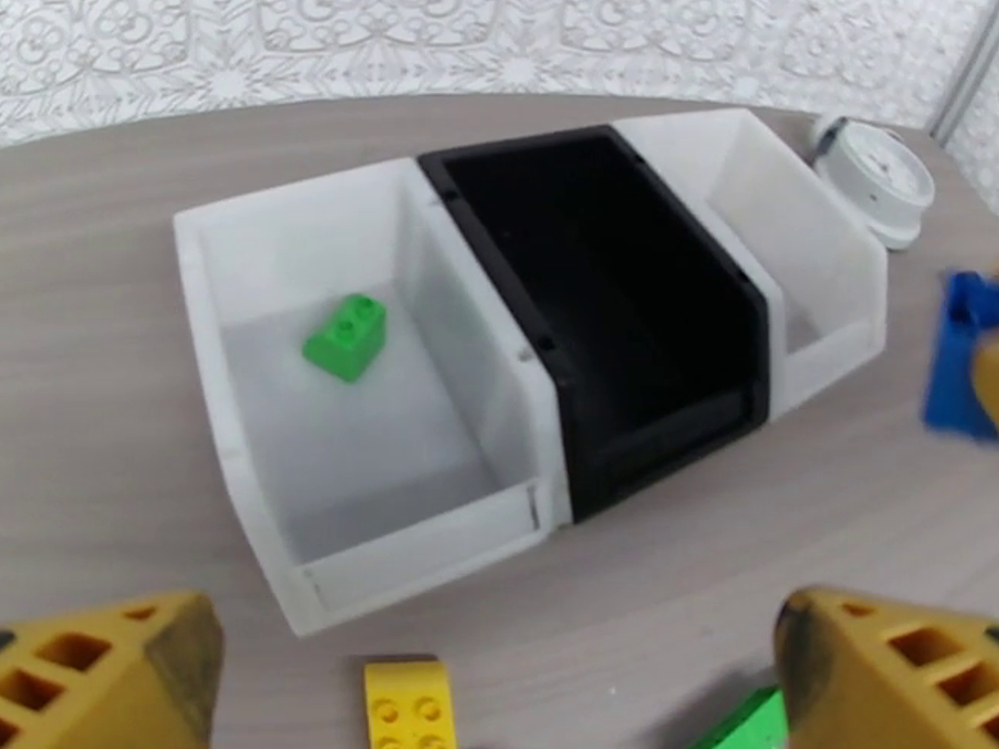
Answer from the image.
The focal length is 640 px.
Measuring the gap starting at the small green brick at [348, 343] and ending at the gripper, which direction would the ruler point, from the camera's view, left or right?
Right.
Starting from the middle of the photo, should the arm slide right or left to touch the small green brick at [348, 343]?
Left.
